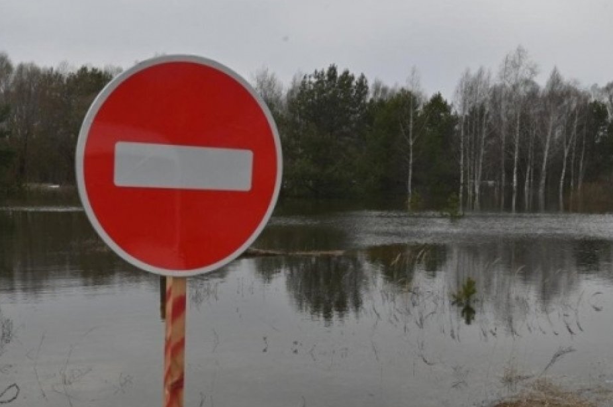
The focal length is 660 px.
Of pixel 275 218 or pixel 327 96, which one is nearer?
pixel 275 218

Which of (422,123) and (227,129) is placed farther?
(422,123)

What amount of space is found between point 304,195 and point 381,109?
44.4 feet

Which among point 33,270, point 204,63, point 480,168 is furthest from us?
point 480,168

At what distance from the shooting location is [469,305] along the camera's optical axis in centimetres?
1014

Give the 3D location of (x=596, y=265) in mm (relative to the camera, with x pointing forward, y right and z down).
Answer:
(15179, 6560, 1405)

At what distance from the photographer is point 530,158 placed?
5956cm

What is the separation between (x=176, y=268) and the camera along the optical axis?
2228 millimetres

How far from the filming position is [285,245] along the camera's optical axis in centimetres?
1830

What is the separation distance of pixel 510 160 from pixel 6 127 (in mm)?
48873

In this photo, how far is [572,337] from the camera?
333 inches

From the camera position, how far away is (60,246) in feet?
55.2

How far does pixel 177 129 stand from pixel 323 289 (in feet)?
31.9

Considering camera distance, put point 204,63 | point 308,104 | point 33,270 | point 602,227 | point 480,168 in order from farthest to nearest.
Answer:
point 480,168 → point 308,104 → point 602,227 → point 33,270 → point 204,63

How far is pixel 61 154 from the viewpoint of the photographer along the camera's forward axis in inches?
2171

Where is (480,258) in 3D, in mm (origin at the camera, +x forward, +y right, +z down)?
(16147, 4215, 1327)

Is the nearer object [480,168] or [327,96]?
[327,96]

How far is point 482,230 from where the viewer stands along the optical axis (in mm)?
23788

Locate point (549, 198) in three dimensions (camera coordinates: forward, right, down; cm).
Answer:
(5133, 1860, -36)

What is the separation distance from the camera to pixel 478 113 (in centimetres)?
5895

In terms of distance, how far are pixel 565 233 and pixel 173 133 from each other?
22.7m

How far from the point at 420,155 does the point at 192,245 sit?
50932mm

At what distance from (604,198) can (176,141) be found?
51517 millimetres
